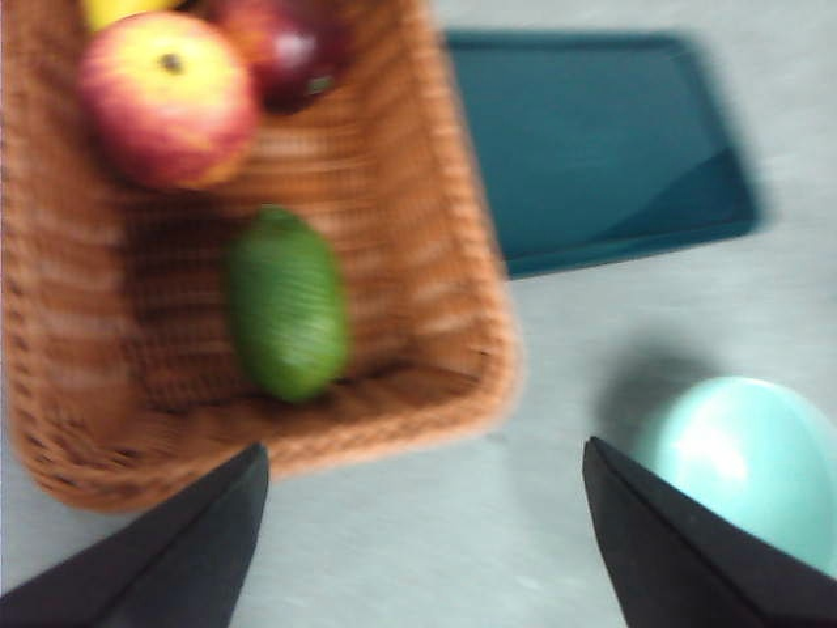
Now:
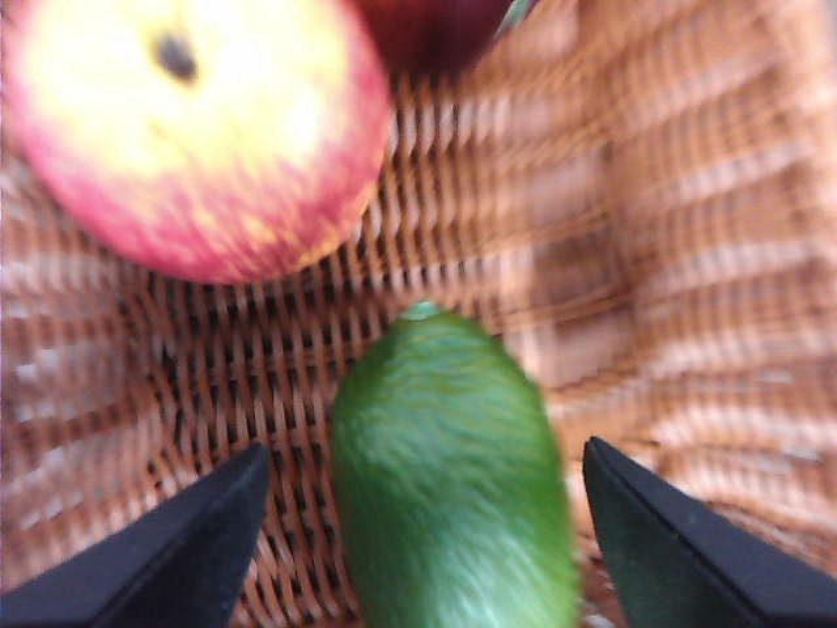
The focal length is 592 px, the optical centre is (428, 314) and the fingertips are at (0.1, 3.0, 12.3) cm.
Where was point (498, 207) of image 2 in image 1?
[312, 187]
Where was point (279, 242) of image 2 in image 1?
[203, 153]
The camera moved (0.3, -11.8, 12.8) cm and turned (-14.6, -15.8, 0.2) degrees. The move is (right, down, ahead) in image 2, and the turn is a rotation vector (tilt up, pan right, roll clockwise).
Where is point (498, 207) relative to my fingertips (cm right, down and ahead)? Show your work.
Match in image 1: (312, 187)
Lens distortion: small
With the camera's turn undone = (312, 187) rotated by (14.6, 15.8, -0.2) degrees = (474, 19)
Shift in y = 19 - 207 = -188 px
Pixels from centre = 19 - 314 = -295 px
Depth = (focal length · move down - pixels from centre · move ahead) / shift = (592 · (-11.8) - (-295) · 12.8) / (-188) = (-6985.6 - (-3776)) / (-188) = -3209.6 / (-188) = 17.1 cm
Right of the camera = (x - centre x) · depth / focal length = (498 - 428) · 17.1 / 592 = 2.0 cm
Down from the camera = (y - centre y) · depth / focal length = (207 - 314) · 17.1 / 592 = -3.1 cm
Offset = (right, down, depth) - fingertips = (2.0, -3.1, 17.1) - (0.1, 3.0, 12.3) = (1.9, -6.1, 4.8) cm
Between the fingers? no
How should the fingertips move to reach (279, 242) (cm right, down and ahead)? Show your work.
Match in image 1: (203, 153)
Lens distortion: small
With the camera's turn undone = (203, 153) rotated by (14.6, 15.8, -0.2) degrees = (362, -8)
Shift in y = -8 - 242 = -250 px
Pixels from centre = -8 - 314 = -322 px
Depth = (focal length · move down - pixels from centre · move ahead) / shift = (592 · (-11.8) - (-322) · 12.8) / (-250) = (-6985.6 - (-4121.6)) / (-250) = -2864 / (-250) = 11.5 cm
Right of the camera = (x - centre x) · depth / focal length = (279 - 428) · 11.5 / 592 = -2.9 cm
Down from the camera = (y - centre y) · depth / focal length = (242 - 314) · 11.5 / 592 = -1.4 cm
Offset = (right, down, depth) - fingertips = (-2.9, -1.4, 11.5) - (0.1, 3.0, 12.3) = (-3.0, -4.4, -0.8) cm
Between the fingers? no
